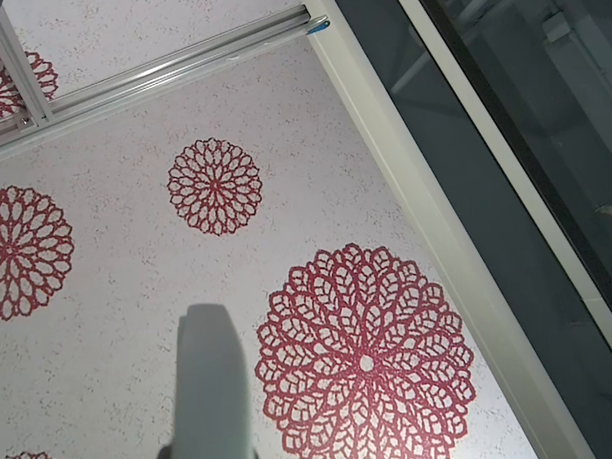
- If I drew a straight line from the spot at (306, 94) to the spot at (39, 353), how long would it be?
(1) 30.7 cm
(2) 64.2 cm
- (2)
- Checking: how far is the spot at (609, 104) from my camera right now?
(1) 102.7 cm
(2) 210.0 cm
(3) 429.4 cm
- (2)
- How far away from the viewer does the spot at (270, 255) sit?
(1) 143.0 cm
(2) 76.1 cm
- (2)
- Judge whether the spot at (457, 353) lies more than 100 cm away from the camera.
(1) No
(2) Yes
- (1)
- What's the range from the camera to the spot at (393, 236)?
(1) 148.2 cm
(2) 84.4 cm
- (2)
